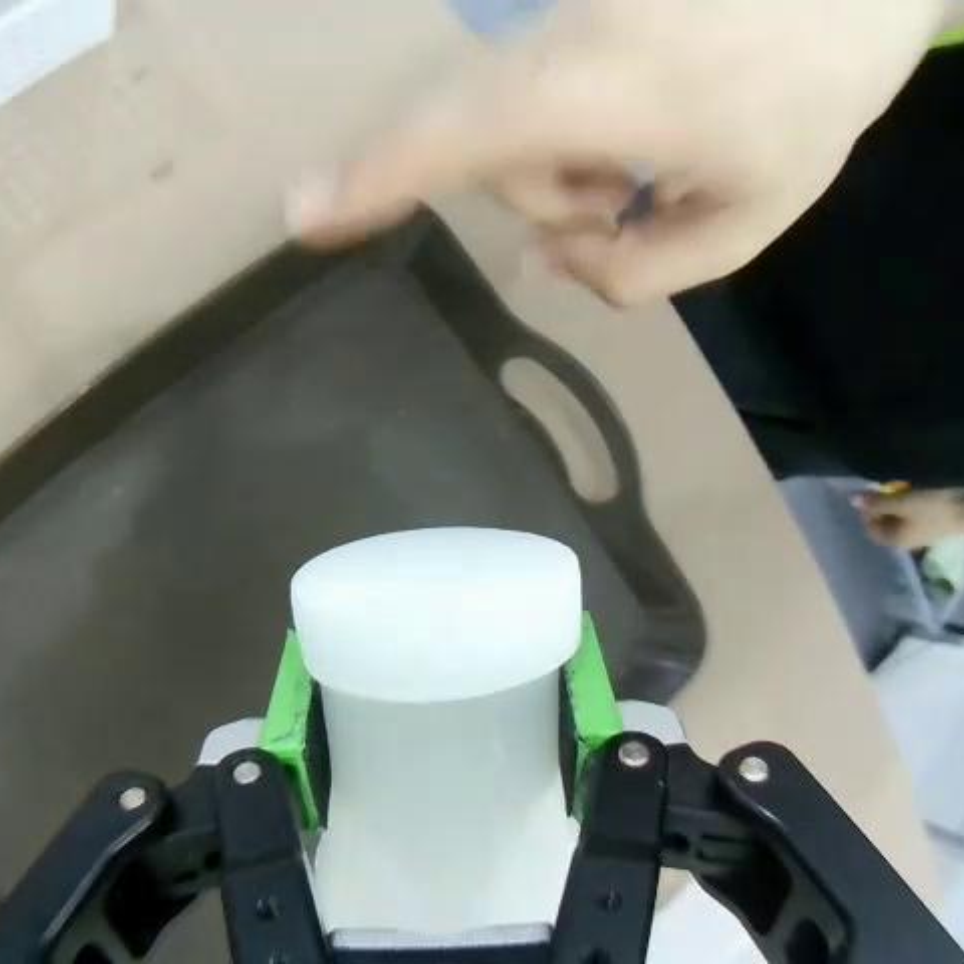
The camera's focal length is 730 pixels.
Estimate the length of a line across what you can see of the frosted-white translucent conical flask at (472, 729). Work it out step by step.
Real span ≈ 4.0 cm
Edges: (327, 737), (558, 725)
Span in pixels = √((558 − 327)² + (737 − 725)²) = 231 px
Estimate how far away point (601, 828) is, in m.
0.085
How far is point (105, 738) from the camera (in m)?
0.294
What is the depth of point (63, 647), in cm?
28.9
